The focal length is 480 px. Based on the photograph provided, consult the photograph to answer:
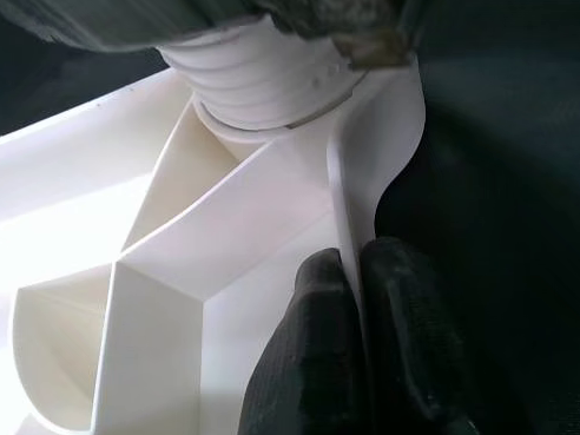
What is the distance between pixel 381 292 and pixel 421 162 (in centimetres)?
7.6

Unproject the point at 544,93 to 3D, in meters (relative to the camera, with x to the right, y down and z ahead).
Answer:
(0.071, -0.035, 0.130)

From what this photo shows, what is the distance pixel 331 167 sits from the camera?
0.332 feet

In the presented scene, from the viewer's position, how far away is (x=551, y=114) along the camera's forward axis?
126 millimetres

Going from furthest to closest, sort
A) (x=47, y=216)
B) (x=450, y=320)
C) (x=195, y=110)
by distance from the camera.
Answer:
(x=47, y=216)
(x=195, y=110)
(x=450, y=320)

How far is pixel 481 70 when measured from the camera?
14.3 cm

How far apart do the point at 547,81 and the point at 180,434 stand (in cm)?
13.8

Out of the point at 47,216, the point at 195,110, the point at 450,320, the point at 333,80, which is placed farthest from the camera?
the point at 47,216

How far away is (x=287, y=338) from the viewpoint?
67 mm

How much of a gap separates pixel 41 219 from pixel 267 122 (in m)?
0.145

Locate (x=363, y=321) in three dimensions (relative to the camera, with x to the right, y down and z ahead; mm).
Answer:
(11, 16, 72)

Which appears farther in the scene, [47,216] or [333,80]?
[47,216]

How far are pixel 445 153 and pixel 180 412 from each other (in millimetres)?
101

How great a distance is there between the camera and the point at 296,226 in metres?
0.140

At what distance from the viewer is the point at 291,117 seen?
11.4cm

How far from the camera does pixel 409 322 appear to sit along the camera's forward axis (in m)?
0.064

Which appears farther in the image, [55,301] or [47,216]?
[47,216]

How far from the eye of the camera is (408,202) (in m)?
0.133

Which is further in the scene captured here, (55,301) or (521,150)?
(55,301)

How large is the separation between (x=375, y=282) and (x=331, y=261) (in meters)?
0.013

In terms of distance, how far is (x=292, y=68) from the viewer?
103 mm

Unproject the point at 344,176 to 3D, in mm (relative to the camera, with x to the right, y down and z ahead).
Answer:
(12, -9, 104)
